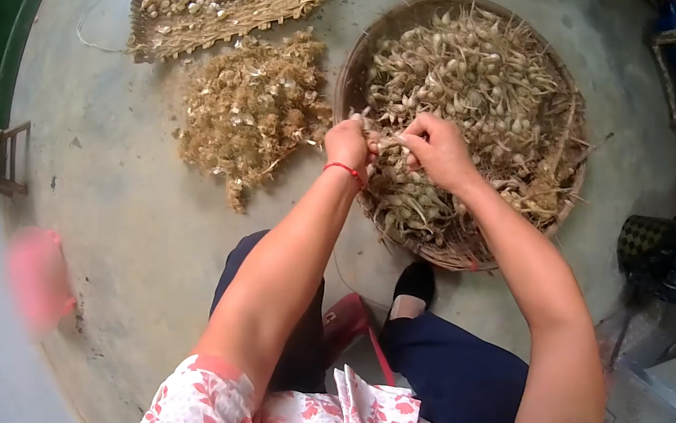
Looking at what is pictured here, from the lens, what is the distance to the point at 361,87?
0.555 meters

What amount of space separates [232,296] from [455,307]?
1.809 ft

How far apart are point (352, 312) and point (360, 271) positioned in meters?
0.151

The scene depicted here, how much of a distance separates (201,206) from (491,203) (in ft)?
1.832

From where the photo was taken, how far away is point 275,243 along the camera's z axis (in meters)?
0.319

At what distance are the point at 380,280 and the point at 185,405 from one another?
484 millimetres

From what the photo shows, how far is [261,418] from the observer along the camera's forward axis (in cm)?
20.5

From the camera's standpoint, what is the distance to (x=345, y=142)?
399 millimetres

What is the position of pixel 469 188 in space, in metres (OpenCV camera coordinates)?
(0.155, -0.028, 0.332)

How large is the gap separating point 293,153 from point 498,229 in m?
0.411

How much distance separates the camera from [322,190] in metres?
0.355

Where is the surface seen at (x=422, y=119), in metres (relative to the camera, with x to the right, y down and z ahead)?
(0.107, -0.119, 0.366)

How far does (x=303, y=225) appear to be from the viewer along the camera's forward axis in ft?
1.090

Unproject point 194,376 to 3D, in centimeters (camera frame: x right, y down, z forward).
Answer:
(-11.3, 12.3, 18.7)

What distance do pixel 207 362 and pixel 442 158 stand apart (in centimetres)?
32.4

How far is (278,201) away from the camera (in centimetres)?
61.0

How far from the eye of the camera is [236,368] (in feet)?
0.700

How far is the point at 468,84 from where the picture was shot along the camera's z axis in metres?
0.497
